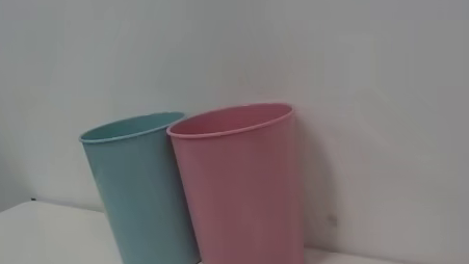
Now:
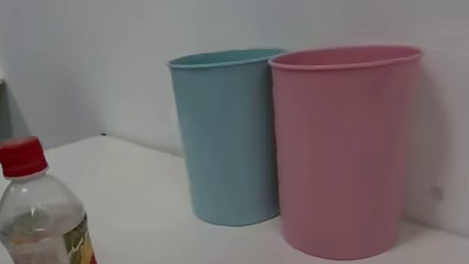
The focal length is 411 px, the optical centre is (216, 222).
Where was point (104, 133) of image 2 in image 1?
[33, 198]
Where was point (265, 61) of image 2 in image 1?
[165, 129]
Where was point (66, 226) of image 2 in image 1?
out of view
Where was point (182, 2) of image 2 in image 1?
[88, 75]
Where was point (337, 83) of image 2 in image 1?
[224, 146]
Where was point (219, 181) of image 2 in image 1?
[142, 238]
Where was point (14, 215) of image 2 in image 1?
out of view
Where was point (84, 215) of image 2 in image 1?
out of view
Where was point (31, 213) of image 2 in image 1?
out of view
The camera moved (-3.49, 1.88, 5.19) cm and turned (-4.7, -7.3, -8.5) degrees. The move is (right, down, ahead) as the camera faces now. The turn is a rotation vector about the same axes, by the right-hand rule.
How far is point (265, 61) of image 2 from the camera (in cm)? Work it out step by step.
Same point in image 1: (165, 129)
Lens distortion: small
With the camera's turn undone = (165, 129) rotated by (4.7, 7.3, 8.5) degrees = (234, 91)
Parallax in x = 234 - 265 = -31 px
Pixels from centre = 234 - 216 = 18 px
Depth = (focal length × move right - pixels from centre × move ahead) / parallax = (411 × (-3.49) - 18 × 5.19) / (-31) = (-1434.39 - 93.42) / (-31) = -1527.81 / (-31) = 49.3 cm
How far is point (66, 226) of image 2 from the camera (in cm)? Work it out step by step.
Same point in image 1: out of view, so can't triangulate
Estimated depth ≈ 31.0 cm
